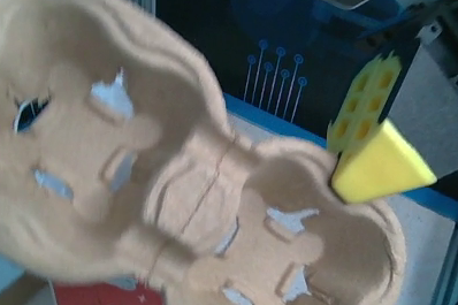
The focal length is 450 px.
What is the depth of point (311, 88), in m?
0.826
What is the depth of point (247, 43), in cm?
84.4
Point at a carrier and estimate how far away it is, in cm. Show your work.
Position in the image: (160, 190)
Edge pixels: (98, 282), (215, 78)
Size in pixels = sqrt((215 - 98)^2 + (282 - 78)^2) = 235 px
Real size ≈ 9.1 cm
Depth = focal length * real size / size in pixels = 450 * 9.1 / 235 = 17.4 cm
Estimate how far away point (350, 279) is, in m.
0.219
